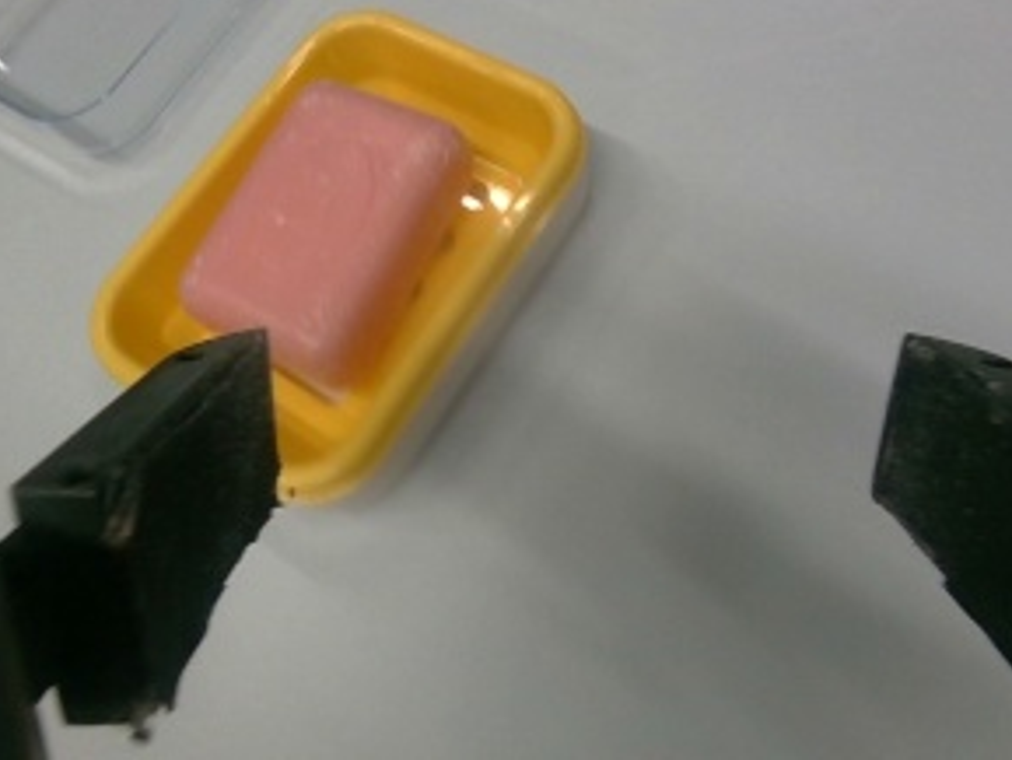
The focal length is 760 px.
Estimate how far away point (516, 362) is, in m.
0.219
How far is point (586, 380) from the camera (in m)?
0.214
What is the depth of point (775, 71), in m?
0.240
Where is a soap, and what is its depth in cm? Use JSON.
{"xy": [327, 236], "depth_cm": 19.4}
